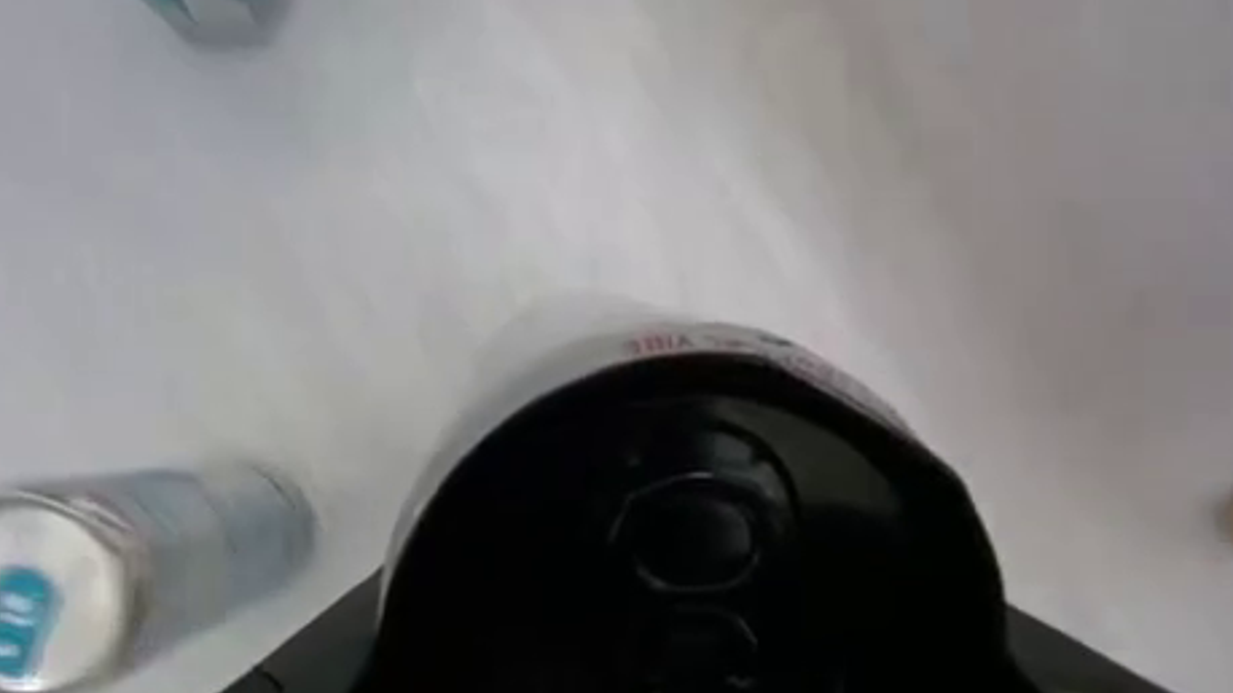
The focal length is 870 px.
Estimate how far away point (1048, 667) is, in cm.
7.8
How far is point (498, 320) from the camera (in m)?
0.324
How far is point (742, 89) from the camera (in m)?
0.318
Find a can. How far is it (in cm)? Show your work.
Location: (76, 570)
Opposite edges: (76, 478), (149, 654)
Apparent size = sqrt((149 - 76)**2 + (654 - 478)**2) = 191 px
Real size ~ 4.4 cm
Depth = focal length * real size / apparent size = 870 * 4.4 / 191 = 20.0 cm
